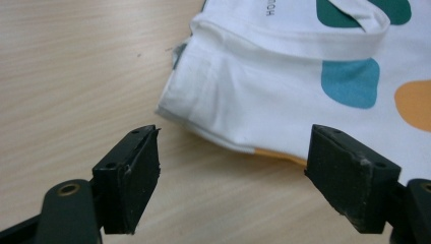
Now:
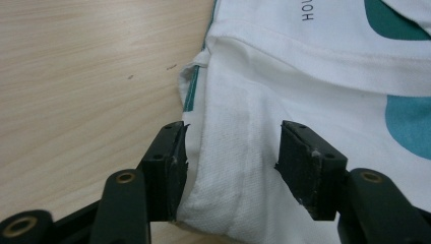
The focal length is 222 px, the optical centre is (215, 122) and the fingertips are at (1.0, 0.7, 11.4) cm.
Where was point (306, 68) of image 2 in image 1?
[258, 43]
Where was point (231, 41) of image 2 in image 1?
[208, 26]
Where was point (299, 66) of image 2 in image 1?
[253, 41]
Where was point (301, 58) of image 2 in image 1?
[255, 36]
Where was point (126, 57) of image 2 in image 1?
[136, 43]
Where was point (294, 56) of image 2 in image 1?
[250, 35]
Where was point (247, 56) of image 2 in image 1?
[220, 37]
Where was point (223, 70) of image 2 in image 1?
[199, 44]
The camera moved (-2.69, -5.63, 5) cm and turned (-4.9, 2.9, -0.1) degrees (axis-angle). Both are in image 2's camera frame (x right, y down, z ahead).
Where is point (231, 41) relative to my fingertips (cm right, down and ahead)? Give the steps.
Match in image 1: (208, 26)
Lens distortion: small
Without the rotation = (208, 26) rotated by (4.9, -2.9, 0.1) degrees = (196, 2)
Shift in y = 2 - 41 = -39 px
Pixels from centre = 2 - 122 = -120 px
Depth = (focal length * move down - pixels from centre * move ahead) / shift = (222 * (-5.63) - (-120) * 5) / (-39) = (-1249.86 - (-600)) / (-39) = -649.86 / (-39) = 16.7 cm
Right of the camera = (x - centre x) * depth / focal length = (231 - 215) * 16.7 / 222 = 1.2 cm
Down from the camera = (y - centre y) * depth / focal length = (41 - 122) * 16.7 / 222 = -6.1 cm
From the fingertips = (right, down, depth) - fingertips = (1.2, -6.1, 16.7) - (1.0, 0.7, 11.4) = (0.2, -6.8, 5.3) cm
If I closed now, would that point be between the fingertips? no
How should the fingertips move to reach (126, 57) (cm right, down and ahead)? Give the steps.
Match in image 1: (136, 43)
Lens distortion: small
Without the rotation = (136, 43) rotated by (4.9, -2.9, 0.1) degrees = (120, 19)
Shift in y = 19 - 57 = -38 px
Pixels from centre = 19 - 122 = -103 px
Depth = (focal length * move down - pixels from centre * move ahead) / shift = (222 * (-5.63) - (-103) * 5) / (-38) = (-1249.86 - (-515)) / (-38) = -734.86 / (-38) = 19.3 cm
Right of the camera = (x - centre x) * depth / focal length = (126 - 215) * 19.3 / 222 = -7.7 cm
Down from the camera = (y - centre y) * depth / focal length = (57 - 122) * 19.3 / 222 = -5.7 cm
From the fingertips = (right, down, depth) - fingertips = (-7.7, -5.7, 19.3) - (1.0, 0.7, 11.4) = (-8.7, -6.4, 7.9) cm
If I closed now, would that point be between the fingertips? no
